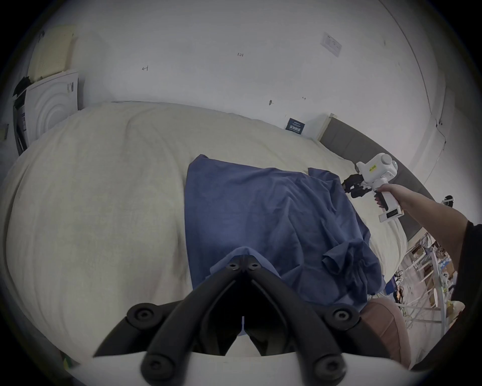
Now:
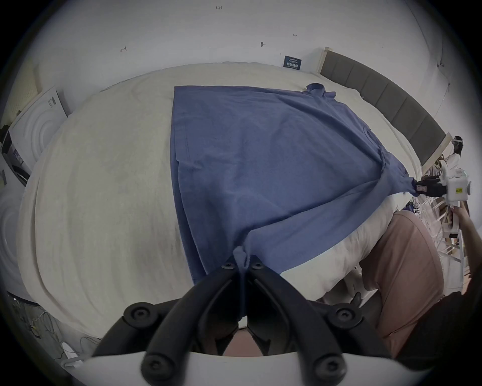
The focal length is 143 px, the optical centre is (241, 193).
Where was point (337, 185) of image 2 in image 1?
hidden
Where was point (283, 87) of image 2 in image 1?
[274, 158]
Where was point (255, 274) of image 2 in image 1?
on the gripper
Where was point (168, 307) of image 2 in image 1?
on the gripper
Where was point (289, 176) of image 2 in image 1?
hidden
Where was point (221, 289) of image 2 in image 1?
on the gripper
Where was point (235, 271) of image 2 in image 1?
on the gripper
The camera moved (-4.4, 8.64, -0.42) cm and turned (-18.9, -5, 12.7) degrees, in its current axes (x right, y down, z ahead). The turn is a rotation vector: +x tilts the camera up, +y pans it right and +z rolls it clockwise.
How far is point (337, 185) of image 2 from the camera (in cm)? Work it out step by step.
In image 1: hidden, so can't triangulate
Depth ≈ 21.0 cm
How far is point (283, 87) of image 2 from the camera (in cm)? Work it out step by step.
In image 1: (274, 158)
Lens distortion: too large to triangulate
Depth ≈ 41.7 cm
